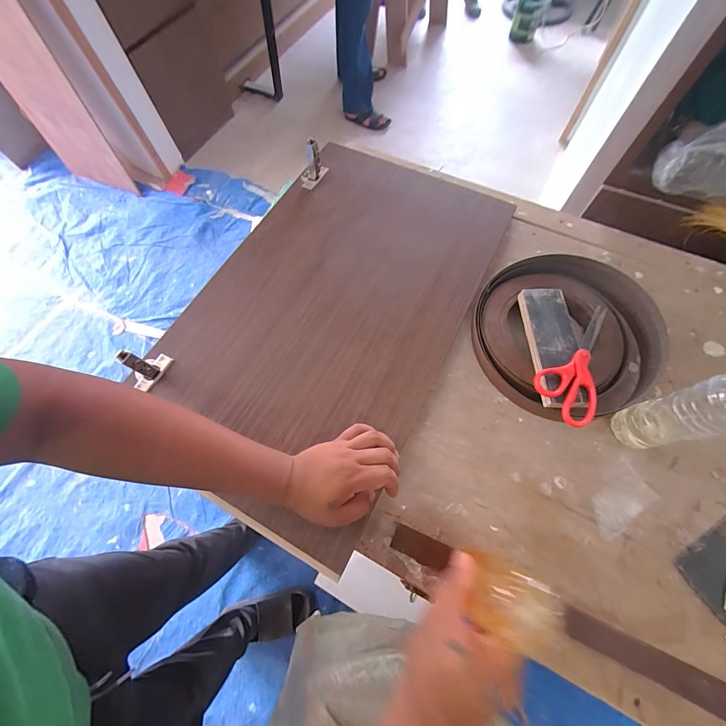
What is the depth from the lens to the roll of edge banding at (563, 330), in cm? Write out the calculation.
Edge pixels: (472, 337), (667, 337)
Actual size parallel to the image plane ≈ 28.4 cm
Size in the image = 667 - 472 = 195 px
Focal length ≈ 330 px
Distance from the camera = focal length * actual size / size in the image = 330 * 28.4 / 195 = 48.1 cm
